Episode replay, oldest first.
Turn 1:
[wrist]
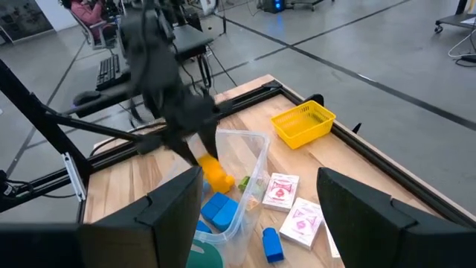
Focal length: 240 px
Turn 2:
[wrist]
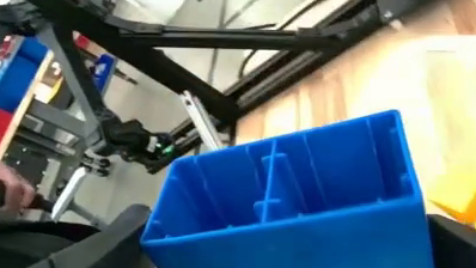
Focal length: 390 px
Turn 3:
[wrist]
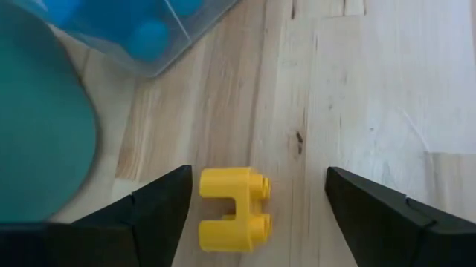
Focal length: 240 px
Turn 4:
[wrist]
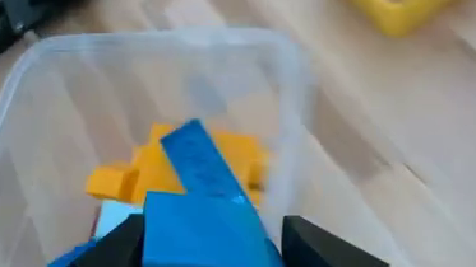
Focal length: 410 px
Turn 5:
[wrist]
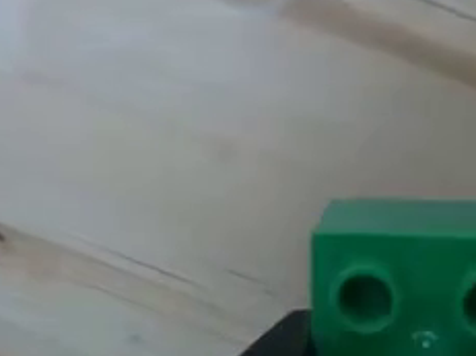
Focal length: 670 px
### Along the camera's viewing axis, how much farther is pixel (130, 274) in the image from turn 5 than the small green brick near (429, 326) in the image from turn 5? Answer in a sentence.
The front-to-back separation from the small green brick near (429, 326) in the image from turn 5 back to pixel (130, 274) in the image from turn 5 is 35 mm.

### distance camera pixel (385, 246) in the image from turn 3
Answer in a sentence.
The range from the camera to pixel (385, 246) in the image from turn 3 is 70 mm.

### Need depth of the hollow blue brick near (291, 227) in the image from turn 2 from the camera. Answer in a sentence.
Looking through the camera, the hollow blue brick near (291, 227) in the image from turn 2 is about 81 mm away.

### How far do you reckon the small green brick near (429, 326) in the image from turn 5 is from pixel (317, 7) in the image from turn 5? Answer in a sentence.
The small green brick near (429, 326) in the image from turn 5 and pixel (317, 7) in the image from turn 5 sit about 49 mm from each other.

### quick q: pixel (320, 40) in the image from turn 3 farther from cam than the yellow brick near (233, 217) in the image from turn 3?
Yes.

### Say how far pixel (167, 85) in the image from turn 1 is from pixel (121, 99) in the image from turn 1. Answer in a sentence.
From pixel (167, 85) in the image from turn 1 to pixel (121, 99) in the image from turn 1 it is 932 mm.

